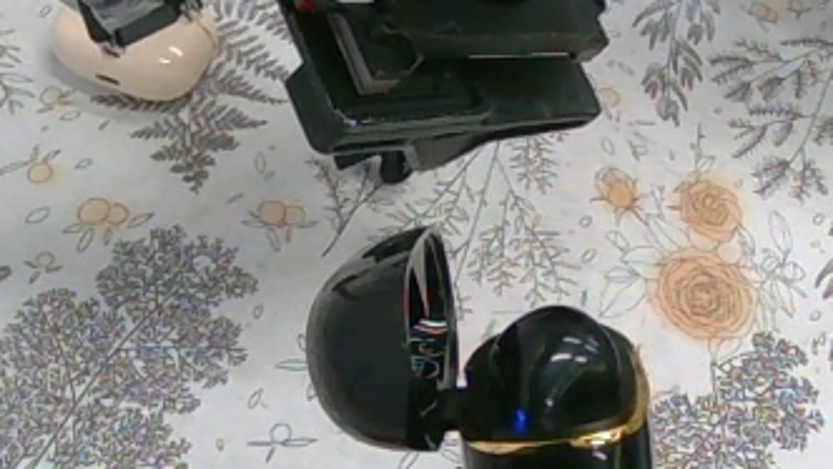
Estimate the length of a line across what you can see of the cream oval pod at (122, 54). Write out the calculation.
True size ≈ 5.4 cm
Endpoints: (55, 52), (213, 59)
Apparent size = √((213 - 55)² + (59 - 52)²) = 158 px
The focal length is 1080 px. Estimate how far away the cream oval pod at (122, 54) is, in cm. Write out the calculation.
Distance = focal length · true size / apparent size = 1080 · 5.4 / 158 = 36.9 cm
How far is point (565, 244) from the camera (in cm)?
41.6
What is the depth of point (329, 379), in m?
0.12
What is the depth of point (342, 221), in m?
0.40
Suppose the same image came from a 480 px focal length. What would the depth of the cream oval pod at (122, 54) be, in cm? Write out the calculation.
Distance = focal length · true size / apparent size = 480 · 5.4 / 158 = 16.4 cm
